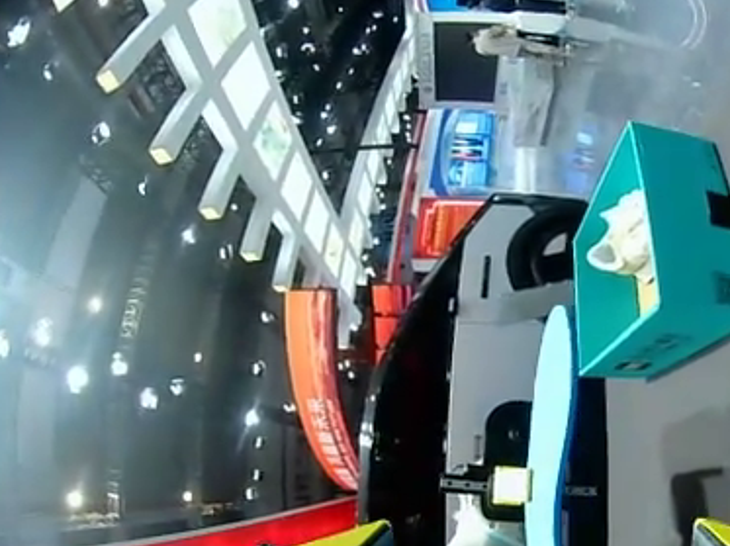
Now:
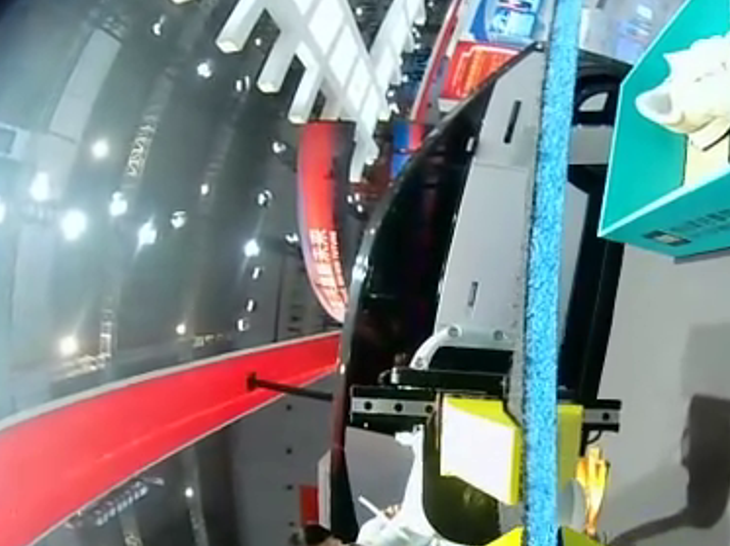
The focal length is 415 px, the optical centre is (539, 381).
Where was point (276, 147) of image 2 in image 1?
[265, 317]
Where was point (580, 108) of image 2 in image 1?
[544, 253]
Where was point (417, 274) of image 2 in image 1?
[421, 435]
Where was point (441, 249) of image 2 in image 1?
[440, 408]
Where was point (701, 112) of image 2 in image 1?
[638, 255]
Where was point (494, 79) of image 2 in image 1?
[463, 236]
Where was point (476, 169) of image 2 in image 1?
[461, 327]
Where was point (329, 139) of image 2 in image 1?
[314, 306]
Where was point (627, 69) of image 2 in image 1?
[576, 213]
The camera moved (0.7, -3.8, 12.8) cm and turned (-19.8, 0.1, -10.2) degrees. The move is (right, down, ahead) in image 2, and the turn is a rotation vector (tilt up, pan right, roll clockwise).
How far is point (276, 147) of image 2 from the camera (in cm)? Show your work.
In image 1: (265, 317)
Lens distortion: too large to triangulate
Depth by eye ≈ 509.5 cm
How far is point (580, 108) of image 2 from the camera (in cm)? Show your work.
In image 1: (544, 253)
Lens distortion: too large to triangulate
Depth by eye ≈ 231.5 cm
